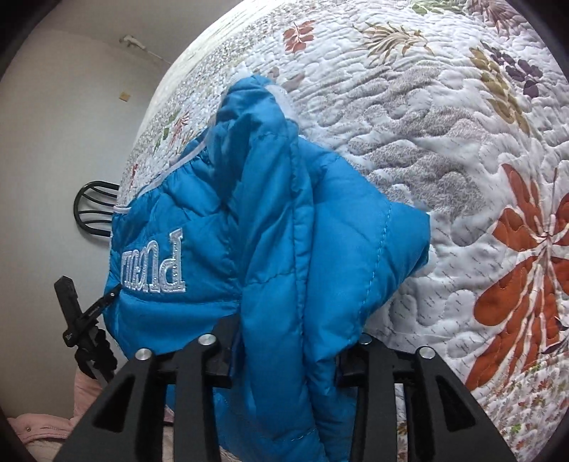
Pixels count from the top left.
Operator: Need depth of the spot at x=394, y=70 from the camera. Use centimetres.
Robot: about 11.2cm
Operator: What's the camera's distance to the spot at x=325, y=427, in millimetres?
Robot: about 78mm
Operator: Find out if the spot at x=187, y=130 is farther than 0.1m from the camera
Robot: yes
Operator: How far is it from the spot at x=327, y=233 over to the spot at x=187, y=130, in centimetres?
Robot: about 34.5cm
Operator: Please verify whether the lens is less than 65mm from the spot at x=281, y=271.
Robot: no
